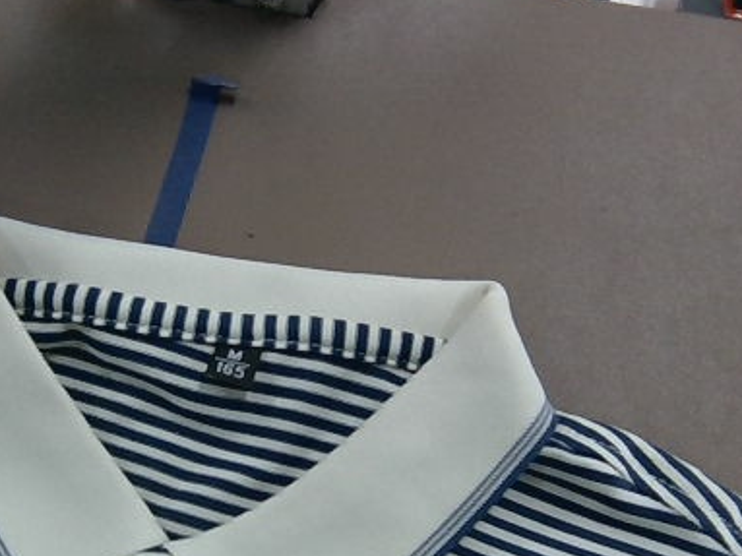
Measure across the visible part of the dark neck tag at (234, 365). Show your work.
Real size: about 1.4 cm
Edges: (209, 359), (256, 371)
Size in the image = sqrt((256 - 209)^2 + (371 - 359)^2) = 49 px
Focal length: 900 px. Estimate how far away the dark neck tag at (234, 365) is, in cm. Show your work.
Depth = focal length * real size / size in the image = 900 * 1.4 / 49 = 25.7 cm
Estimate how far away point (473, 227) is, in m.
0.280
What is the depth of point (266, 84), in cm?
29.9
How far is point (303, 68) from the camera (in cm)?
29.9
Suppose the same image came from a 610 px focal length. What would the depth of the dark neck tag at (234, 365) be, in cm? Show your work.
Depth = focal length * real size / size in the image = 610 * 1.4 / 49 = 17.4 cm
